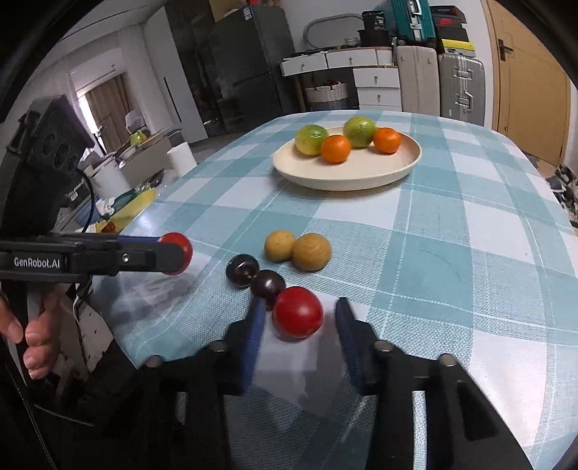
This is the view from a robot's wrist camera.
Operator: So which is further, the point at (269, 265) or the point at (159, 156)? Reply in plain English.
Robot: The point at (159, 156) is farther.
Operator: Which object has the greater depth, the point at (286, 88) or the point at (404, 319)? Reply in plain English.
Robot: the point at (286, 88)
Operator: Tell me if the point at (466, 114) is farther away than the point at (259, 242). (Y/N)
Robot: Y
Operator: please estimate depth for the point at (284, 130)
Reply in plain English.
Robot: I'd say 18.7 in.
